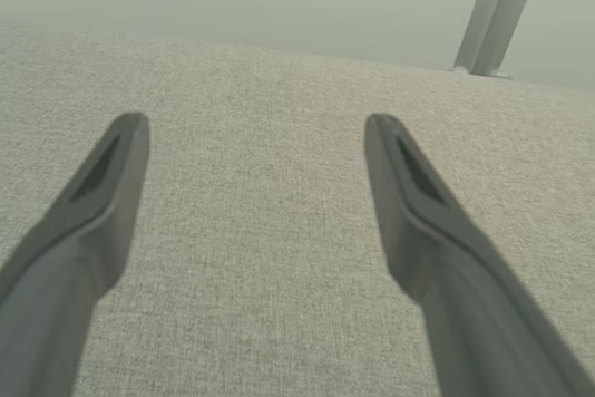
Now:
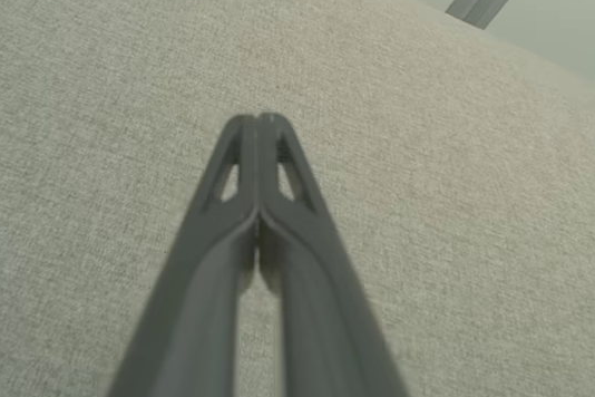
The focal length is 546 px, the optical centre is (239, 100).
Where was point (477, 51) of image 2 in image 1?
[479, 104]
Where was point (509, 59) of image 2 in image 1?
[514, 102]
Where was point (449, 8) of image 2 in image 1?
[458, 56]
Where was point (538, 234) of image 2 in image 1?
[576, 284]
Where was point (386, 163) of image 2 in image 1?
hidden
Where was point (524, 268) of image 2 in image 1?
[567, 325]
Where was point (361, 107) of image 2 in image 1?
[366, 199]
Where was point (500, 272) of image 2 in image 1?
hidden
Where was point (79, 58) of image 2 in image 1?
hidden
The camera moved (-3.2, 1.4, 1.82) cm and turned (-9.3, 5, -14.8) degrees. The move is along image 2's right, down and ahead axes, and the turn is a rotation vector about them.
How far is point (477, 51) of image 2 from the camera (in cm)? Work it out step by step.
In image 1: (479, 104)
Lens distortion: small
Corrected for the turn = (479, 104) rotated by (9.3, -5, 14.8) degrees = (428, 71)
Parallax in x = 428 - 477 = -49 px
Pixels from centre = 428 - 239 = 189 px
Depth = (focal length * move right - pixels from centre * move ahead) / parallax = (546 * (-3.2) - 189 * 1.82) / (-49) = (-1747.2 - 343.98) / (-49) = -2091.18 / (-49) = 42.7 cm
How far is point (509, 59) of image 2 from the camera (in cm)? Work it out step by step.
In image 1: (514, 102)
Lens distortion: small
Corrected for the turn = (514, 102) rotated by (9.3, -5, 14.8) degrees = (460, 77)
Parallax in x = 460 - 509 = -49 px
Pixels from centre = 460 - 239 = 221 px
Depth = (focal length * move right - pixels from centre * move ahead) / parallax = (546 * (-3.2) - 221 * 1.82) / (-49) = (-1747.2 - 402.22) / (-49) = -2149.42 / (-49) = 43.9 cm
